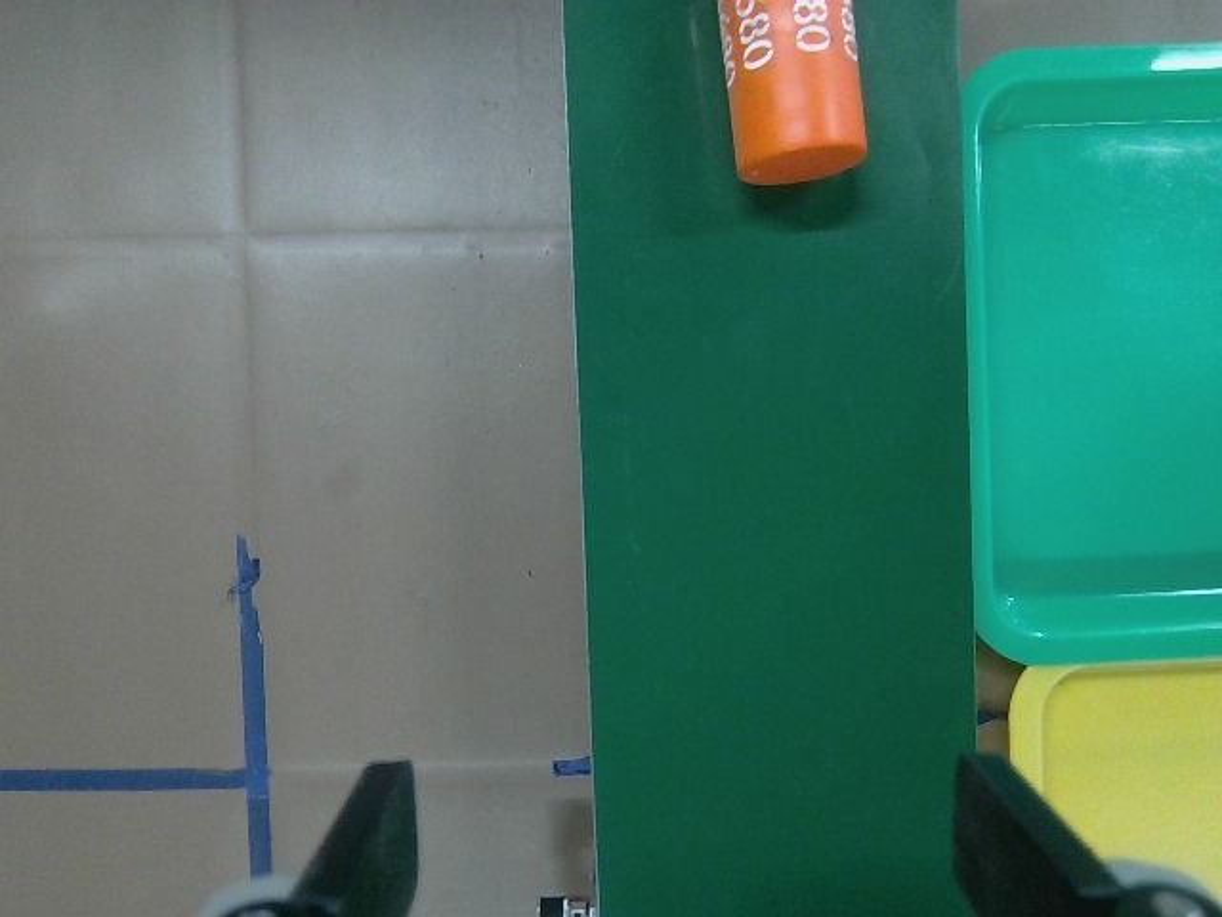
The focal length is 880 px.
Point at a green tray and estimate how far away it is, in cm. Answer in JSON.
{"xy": [1093, 144], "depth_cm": 40.1}
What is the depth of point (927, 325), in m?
0.334
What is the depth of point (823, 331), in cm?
33.3
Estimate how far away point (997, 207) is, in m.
0.401
